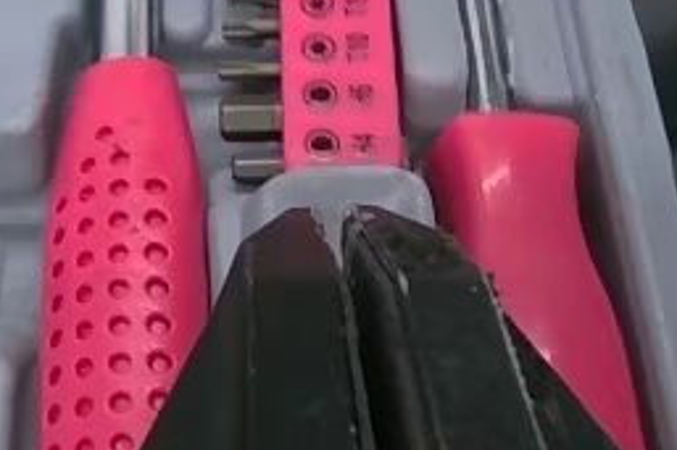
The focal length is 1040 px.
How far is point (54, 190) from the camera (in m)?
0.141
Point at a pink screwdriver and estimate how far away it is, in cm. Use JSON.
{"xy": [533, 272], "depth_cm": 12.9}
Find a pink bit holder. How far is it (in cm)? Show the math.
Location: (306, 35)
Edges: (280, 38), (393, 35)
Apparent span = √((393 − 280)² + (38 − 35)²) = 113 px
Physical span ≈ 1.6 cm
Distance from the camera = focal length × physical span / apparent span = 1040 × 1.6 / 113 = 14.7 cm
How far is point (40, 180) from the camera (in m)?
0.145
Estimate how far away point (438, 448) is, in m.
0.061
